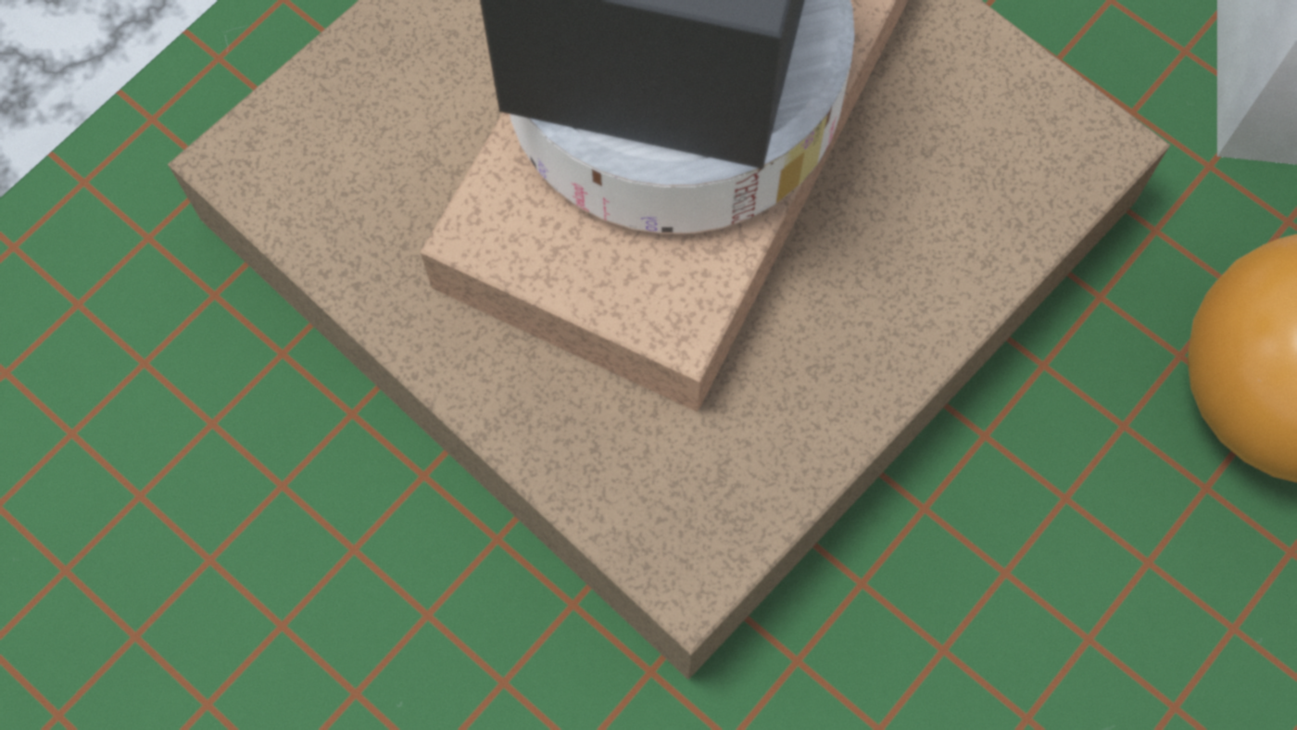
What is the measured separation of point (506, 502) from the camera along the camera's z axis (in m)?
0.445

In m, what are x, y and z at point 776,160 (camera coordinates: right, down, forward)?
(0.030, -0.047, 0.388)

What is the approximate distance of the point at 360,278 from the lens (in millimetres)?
437

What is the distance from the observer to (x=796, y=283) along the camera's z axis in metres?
0.436

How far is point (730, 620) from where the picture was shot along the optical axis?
1.370 ft

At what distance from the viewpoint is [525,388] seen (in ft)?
1.398

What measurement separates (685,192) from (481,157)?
6.2 centimetres

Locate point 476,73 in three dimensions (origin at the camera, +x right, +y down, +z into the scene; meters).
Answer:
(-0.047, -0.080, 0.458)

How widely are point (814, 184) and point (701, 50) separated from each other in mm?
113

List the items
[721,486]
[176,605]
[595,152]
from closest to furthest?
[595,152], [721,486], [176,605]

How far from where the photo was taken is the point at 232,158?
0.449 metres

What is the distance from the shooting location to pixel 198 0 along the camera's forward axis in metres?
1.208

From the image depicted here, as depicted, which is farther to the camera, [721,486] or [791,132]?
[721,486]

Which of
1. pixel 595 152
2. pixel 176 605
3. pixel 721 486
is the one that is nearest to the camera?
pixel 595 152

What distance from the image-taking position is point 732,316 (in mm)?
407

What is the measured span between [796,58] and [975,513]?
13.8cm

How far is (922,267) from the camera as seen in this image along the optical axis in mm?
438

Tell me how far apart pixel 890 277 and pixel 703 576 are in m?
0.094

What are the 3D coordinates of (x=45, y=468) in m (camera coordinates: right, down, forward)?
(-0.164, 0.028, 0.458)

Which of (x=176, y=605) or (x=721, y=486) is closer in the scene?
(x=721, y=486)

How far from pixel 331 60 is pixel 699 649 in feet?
0.620

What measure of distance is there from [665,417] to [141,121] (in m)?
0.189

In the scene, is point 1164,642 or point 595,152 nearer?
point 595,152
